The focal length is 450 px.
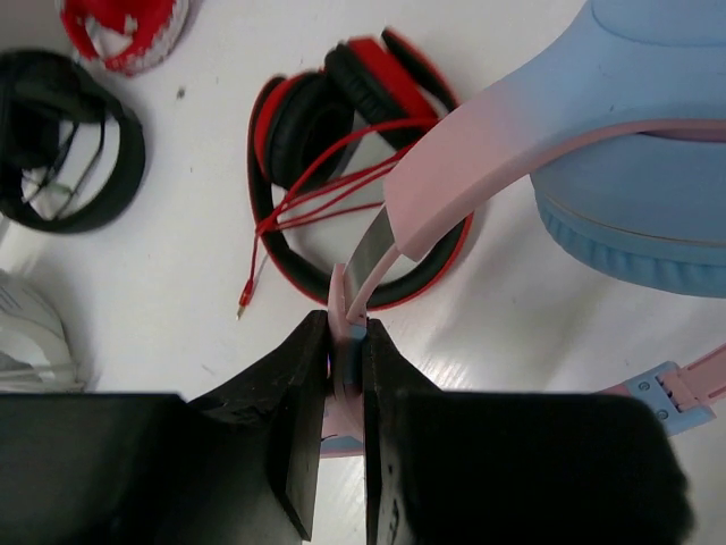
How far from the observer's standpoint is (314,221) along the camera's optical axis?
36.7 centimetres

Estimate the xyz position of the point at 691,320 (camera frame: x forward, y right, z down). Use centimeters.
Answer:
(27.4, 20.4, 2.7)

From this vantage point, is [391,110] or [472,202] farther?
[391,110]

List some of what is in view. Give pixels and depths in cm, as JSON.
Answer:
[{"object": "blue cup", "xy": [647, 170], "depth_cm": 8.1}, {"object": "pink headband", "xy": [421, 210], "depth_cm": 9.5}]

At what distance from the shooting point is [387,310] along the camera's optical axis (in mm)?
340

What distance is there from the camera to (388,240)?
0.103m

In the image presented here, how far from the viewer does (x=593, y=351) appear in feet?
0.953

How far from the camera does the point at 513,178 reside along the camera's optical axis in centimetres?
8.4

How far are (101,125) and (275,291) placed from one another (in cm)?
26.8

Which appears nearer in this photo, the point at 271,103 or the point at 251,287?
the point at 271,103

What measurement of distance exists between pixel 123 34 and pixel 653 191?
484mm

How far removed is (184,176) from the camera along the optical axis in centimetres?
41.7

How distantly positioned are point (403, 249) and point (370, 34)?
328 millimetres

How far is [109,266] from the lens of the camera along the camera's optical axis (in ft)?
1.442

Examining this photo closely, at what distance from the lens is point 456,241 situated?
0.951ft

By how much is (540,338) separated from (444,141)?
241 millimetres

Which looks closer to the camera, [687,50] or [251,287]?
[687,50]

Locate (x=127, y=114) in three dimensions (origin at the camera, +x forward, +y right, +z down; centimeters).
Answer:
(41.7, -22.3, -15.3)
